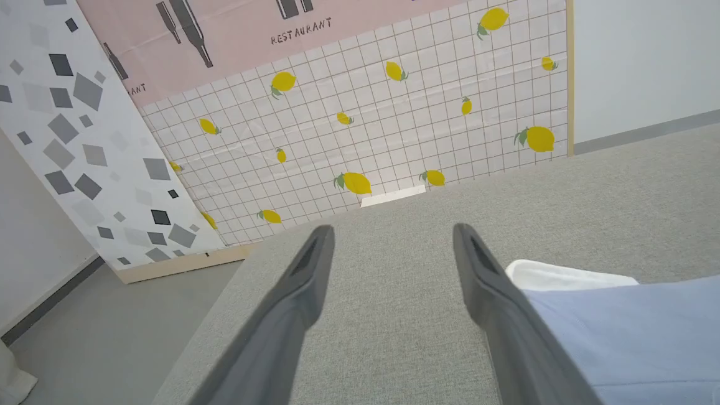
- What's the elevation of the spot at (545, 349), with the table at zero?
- 16.0 cm
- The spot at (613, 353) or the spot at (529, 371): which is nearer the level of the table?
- the spot at (613, 353)
